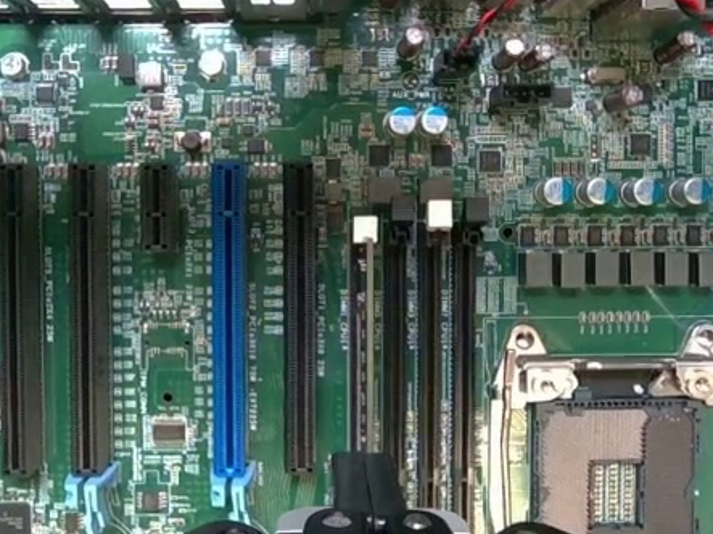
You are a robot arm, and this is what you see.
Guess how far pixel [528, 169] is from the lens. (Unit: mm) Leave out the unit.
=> 196
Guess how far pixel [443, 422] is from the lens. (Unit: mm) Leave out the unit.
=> 196
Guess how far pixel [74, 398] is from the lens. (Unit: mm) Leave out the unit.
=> 180
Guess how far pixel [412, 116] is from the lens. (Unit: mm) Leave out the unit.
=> 182
